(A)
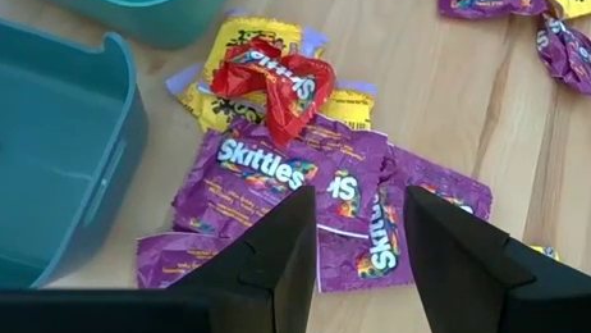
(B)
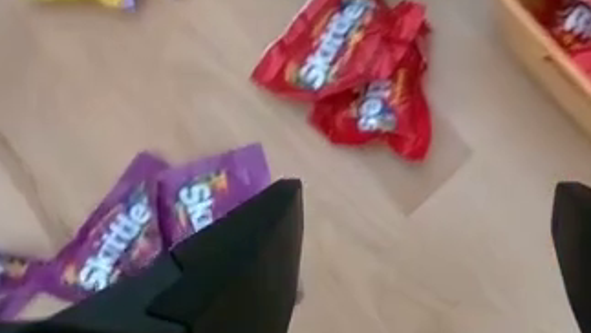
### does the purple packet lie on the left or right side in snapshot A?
right

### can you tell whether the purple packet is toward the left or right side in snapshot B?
left

